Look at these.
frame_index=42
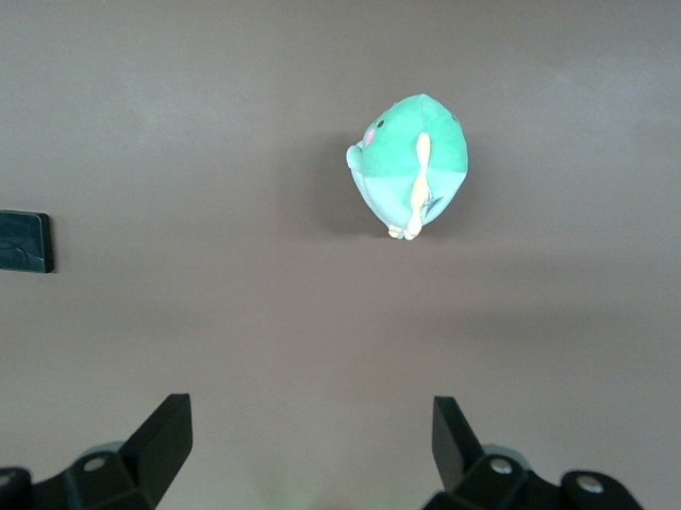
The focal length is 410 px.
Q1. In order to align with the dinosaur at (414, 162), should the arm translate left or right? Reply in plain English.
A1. That's right.

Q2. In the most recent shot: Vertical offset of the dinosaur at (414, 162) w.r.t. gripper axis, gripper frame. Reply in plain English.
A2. A correction of 12.0 cm up.

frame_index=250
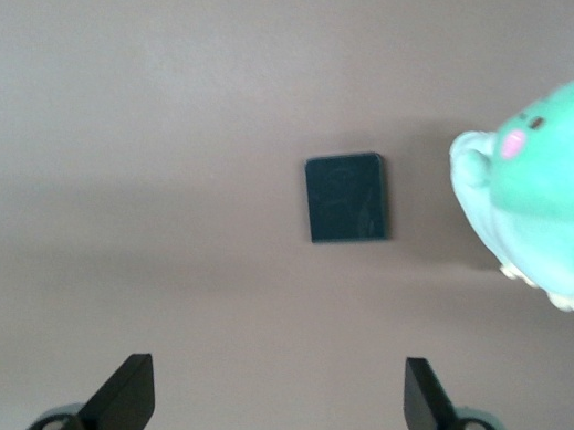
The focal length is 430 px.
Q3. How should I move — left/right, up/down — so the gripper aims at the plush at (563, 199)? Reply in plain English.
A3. About 14.0 cm right and 5.9 cm up.

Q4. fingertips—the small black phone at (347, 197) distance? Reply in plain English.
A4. My estimate: 25.3 cm.

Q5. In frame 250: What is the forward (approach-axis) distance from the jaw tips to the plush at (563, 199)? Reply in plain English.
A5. Around 5.9 cm to go.

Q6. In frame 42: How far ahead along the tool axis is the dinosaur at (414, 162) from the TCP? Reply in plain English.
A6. Around 21.7 cm to go.

